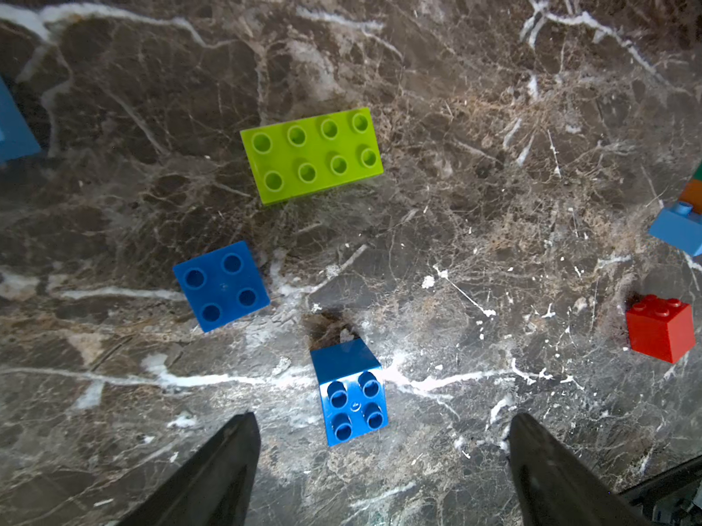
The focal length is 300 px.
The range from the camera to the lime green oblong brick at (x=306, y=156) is 14.4 centimeters.
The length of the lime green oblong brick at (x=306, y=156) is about 6.3 centimeters.
